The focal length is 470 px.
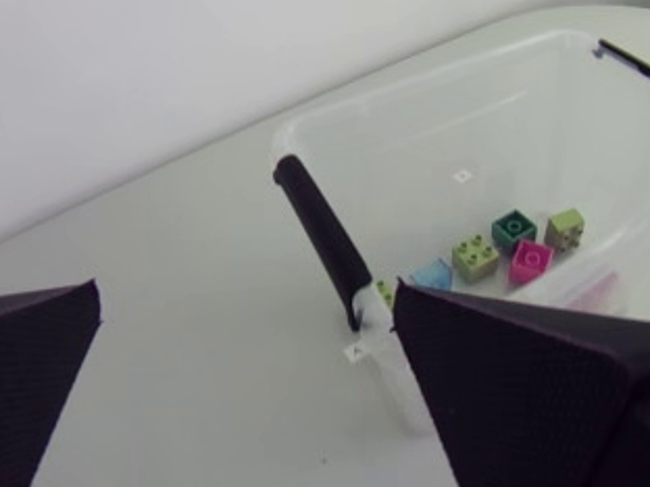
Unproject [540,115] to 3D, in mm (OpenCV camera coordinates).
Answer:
(189, -102, 367)

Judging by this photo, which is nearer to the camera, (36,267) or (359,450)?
(359,450)

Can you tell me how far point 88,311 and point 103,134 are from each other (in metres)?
0.524

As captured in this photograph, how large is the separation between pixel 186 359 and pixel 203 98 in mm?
353

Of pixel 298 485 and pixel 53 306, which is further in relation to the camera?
pixel 298 485

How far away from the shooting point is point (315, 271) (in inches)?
17.40

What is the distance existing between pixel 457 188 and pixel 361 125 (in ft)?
0.369

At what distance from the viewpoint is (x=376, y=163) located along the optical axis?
33.1 cm

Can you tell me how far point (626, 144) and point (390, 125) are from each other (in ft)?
0.701

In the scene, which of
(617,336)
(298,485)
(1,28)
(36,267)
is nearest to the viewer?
(617,336)

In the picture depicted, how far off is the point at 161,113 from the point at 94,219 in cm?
16.3

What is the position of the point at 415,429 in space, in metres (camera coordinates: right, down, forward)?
(0.070, 0.137, 0.325)

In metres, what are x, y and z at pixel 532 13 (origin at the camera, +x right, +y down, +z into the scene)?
(0.418, -0.417, 0.770)

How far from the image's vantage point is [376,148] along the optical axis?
324 millimetres

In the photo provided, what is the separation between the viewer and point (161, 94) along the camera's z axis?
55.1 cm

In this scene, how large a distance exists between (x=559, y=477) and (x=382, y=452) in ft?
0.938

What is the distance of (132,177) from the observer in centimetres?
59.7

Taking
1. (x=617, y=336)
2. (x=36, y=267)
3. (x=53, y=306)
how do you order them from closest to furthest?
(x=617, y=336), (x=53, y=306), (x=36, y=267)

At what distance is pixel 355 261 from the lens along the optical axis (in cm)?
20.6

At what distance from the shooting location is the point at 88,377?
0.384 metres

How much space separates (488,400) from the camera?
0.075 metres

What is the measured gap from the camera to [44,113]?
1.584ft

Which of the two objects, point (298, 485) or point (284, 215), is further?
point (284, 215)
